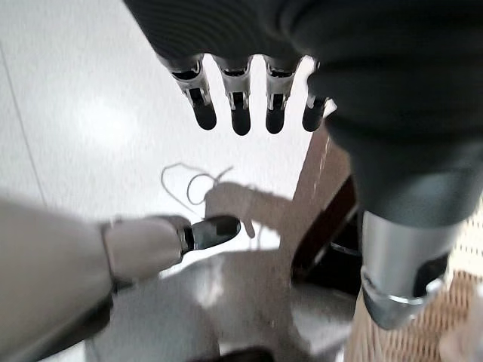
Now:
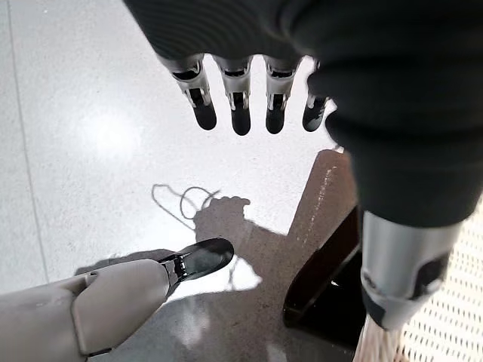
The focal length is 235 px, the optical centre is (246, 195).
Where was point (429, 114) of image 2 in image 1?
on the gripper
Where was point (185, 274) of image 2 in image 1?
[193, 241]
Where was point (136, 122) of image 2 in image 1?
[129, 100]
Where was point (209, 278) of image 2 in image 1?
[218, 248]
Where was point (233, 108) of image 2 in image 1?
on the gripper
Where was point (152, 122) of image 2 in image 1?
[145, 99]
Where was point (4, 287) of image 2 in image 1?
hidden
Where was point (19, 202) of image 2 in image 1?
[26, 187]
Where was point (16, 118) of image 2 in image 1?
[12, 106]
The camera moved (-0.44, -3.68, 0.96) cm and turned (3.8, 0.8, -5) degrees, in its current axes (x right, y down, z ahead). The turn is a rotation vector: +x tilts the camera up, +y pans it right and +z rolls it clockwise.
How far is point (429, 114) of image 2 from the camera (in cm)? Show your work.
Match in image 1: it moves with the camera, so can't triangulate
Depth ≈ 4.8 cm
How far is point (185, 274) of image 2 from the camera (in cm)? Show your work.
Match in image 1: (193, 241)
Lens distortion: small
Corrected for the turn = (193, 241) rotated by (-3.8, -0.8, 5) degrees = (184, 253)
Shift in y = 253 - 274 = -21 px
Pixels from centre = 253 - 195 = 58 px
Depth = (focal length × move down - pixels from centre × move ahead) / shift = (235 × (-3.68) - 58 × 0.96) / (-21) = (-864.8 - 55.68) / (-21) = -920.48 / (-21) = 43.8 cm
